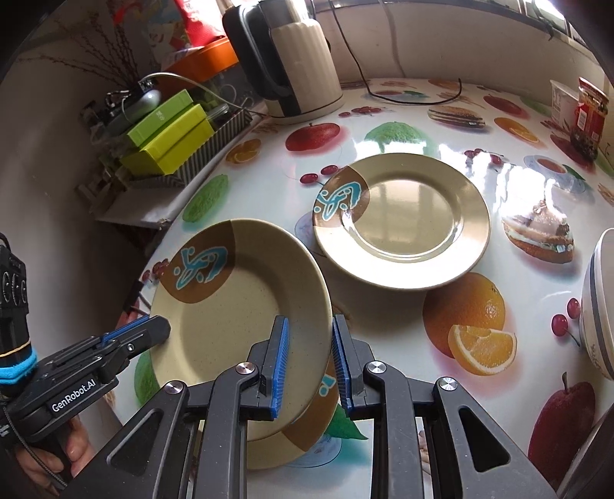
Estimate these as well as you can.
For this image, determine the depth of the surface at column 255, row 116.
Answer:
46.6cm
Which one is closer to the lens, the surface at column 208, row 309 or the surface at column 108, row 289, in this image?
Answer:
the surface at column 208, row 309
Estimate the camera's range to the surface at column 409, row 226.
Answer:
17.5cm
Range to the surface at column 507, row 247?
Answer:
14.1cm
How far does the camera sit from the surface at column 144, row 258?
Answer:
86.5cm
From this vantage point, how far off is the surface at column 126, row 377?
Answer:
19.3cm
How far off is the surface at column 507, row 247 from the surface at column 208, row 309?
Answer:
23.9cm
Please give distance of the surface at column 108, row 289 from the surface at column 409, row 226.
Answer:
114.3cm
